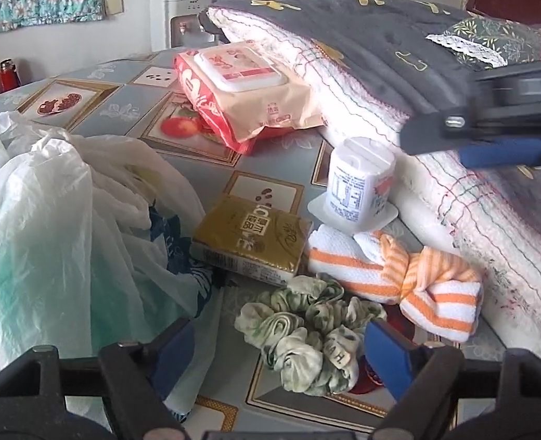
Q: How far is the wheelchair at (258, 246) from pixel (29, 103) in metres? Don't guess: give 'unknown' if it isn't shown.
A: unknown
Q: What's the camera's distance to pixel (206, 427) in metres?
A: 0.201 metres
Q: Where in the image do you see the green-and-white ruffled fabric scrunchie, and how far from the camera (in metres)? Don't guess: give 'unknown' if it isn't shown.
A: (311, 338), 0.218 metres
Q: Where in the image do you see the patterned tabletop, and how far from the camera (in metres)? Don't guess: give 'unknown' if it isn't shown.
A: (271, 184), 0.359 metres
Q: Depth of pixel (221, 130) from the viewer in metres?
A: 0.386 metres
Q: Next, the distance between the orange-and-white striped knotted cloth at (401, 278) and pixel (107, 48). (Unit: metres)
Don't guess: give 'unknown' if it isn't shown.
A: 1.857 metres
